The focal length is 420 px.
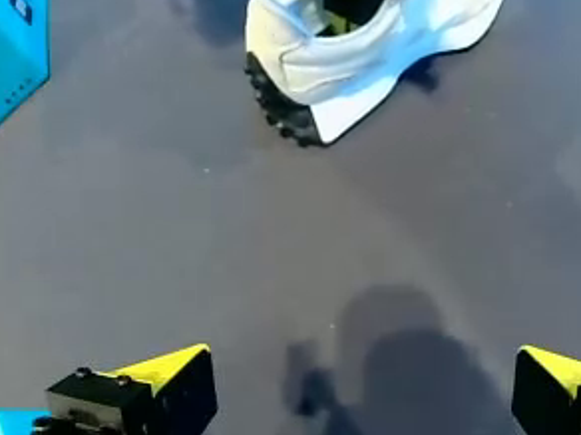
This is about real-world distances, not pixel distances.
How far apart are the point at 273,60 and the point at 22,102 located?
404 millimetres

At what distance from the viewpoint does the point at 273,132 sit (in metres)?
0.340

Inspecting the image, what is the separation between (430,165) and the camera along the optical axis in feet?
0.974

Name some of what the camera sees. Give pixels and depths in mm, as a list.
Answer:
- shoe (390,28): 259 mm

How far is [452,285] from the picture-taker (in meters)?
0.265

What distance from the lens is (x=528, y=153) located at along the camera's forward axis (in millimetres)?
280

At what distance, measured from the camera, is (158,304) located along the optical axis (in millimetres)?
316

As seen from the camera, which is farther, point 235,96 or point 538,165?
point 235,96

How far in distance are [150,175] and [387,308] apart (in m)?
0.229

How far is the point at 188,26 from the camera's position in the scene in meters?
0.417

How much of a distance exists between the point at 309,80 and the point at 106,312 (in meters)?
0.247

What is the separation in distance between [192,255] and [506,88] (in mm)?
288

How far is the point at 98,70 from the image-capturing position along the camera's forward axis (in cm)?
43.3

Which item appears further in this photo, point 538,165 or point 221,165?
point 221,165

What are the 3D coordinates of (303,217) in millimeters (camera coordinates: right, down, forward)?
(9, 0, 309)

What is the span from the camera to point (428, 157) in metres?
0.299

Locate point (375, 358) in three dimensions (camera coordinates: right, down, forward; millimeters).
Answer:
(53, 94, 264)

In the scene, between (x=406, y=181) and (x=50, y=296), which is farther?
(x=50, y=296)
